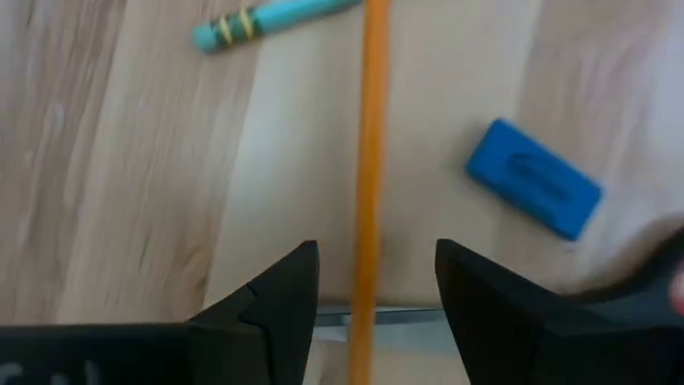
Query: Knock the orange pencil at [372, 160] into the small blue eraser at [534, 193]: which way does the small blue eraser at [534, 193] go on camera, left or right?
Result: right
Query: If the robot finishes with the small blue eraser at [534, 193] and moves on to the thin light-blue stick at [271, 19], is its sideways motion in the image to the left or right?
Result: left
